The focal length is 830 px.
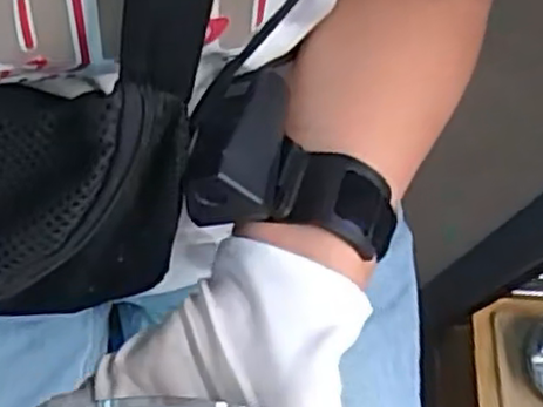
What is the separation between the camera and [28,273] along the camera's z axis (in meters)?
0.292

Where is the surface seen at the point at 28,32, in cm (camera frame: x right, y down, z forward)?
(-8.3, -5.8, 27.2)

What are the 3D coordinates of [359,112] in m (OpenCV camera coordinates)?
(0.039, -0.043, 0.384)

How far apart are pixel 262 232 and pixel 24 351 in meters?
0.206

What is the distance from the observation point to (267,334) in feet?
1.027

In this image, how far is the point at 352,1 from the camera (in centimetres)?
38.7

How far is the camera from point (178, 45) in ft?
0.877

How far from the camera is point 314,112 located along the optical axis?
387mm

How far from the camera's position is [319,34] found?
390mm

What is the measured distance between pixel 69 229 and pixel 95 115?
41 mm

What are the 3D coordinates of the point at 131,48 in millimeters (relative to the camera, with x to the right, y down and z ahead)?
(-45, -50, 262)

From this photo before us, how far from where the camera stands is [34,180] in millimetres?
294

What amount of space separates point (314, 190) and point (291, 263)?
0.112 feet

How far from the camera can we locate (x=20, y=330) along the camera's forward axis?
18.39 inches

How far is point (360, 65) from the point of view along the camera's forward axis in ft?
1.266
